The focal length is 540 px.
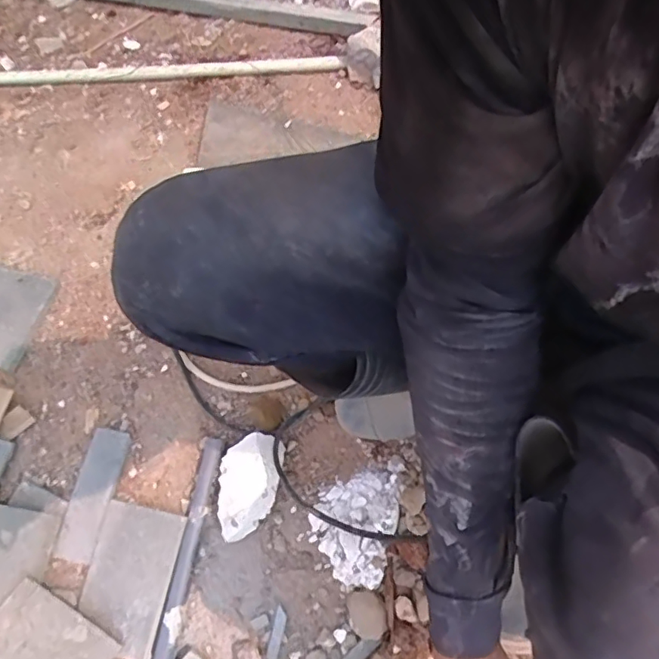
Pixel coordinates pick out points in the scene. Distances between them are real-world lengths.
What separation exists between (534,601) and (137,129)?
0.929 meters

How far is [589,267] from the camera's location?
0.801 feet

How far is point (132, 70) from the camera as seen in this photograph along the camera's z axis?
0.981 m

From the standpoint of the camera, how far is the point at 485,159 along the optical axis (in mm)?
223

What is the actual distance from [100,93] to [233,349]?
2.769ft

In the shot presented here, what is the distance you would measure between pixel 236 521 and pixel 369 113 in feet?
2.182

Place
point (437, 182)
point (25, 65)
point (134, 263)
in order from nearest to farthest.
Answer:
point (437, 182) → point (134, 263) → point (25, 65)

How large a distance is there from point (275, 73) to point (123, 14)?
41.6 cm

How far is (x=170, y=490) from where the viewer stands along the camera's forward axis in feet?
2.199

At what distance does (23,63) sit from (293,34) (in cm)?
53.0

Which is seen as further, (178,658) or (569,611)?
(178,658)

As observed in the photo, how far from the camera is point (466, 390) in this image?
340 millimetres

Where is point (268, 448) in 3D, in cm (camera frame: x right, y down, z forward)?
(-7.0, 13.8, 63.1)

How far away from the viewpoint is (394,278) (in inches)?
14.33

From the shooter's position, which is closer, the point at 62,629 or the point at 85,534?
the point at 62,629

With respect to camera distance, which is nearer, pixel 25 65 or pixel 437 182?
pixel 437 182

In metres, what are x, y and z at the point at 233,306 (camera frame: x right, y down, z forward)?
(-0.057, -0.014, 0.325)

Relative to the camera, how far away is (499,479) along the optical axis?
1.162 feet

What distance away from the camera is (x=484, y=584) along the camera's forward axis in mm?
353

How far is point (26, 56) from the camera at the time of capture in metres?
1.060

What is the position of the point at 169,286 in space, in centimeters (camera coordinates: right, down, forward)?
(-9.3, -2.5, 31.5)

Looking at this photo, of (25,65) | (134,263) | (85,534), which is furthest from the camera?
(25,65)

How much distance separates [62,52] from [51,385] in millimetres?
724
